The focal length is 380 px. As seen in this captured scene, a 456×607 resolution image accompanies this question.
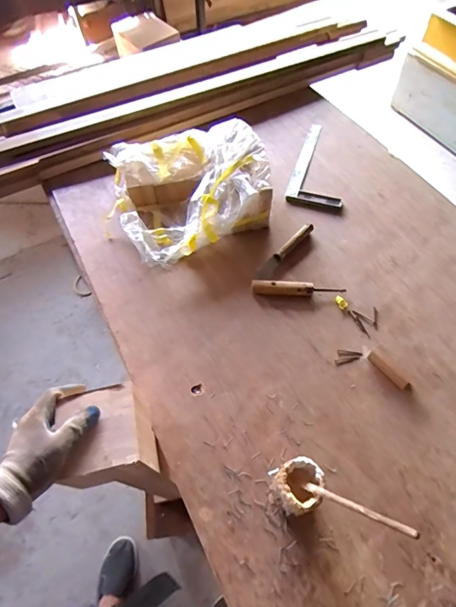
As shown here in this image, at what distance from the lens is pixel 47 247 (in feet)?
6.649

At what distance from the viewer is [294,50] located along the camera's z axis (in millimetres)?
1161

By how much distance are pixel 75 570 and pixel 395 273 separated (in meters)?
1.288

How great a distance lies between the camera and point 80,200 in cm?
94.7

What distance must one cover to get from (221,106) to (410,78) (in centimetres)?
159.8

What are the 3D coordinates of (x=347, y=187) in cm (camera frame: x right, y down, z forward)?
(29.2, -28.4, 93.0)

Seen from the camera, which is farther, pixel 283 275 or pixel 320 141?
pixel 320 141

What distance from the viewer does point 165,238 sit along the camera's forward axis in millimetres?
847

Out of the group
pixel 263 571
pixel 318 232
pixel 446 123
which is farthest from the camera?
pixel 446 123

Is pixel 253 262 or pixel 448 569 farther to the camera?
pixel 253 262

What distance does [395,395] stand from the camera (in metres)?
0.665

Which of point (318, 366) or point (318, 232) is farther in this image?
point (318, 232)

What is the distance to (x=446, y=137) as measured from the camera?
79.53 inches

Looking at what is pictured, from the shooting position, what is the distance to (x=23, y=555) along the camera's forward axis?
1192 mm

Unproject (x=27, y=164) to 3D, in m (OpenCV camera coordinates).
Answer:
(-0.538, -0.373, 1.015)

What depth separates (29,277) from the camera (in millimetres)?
1896

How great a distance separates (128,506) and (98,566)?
0.174 meters

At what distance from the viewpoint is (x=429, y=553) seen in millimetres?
553

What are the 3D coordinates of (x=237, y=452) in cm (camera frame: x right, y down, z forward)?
(1.6, 24.6, 62.4)

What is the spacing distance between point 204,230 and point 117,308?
0.246m

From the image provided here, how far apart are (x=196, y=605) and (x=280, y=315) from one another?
93.3 cm

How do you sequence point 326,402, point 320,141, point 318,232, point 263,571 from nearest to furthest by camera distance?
point 263,571
point 326,402
point 318,232
point 320,141

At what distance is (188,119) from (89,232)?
0.426m
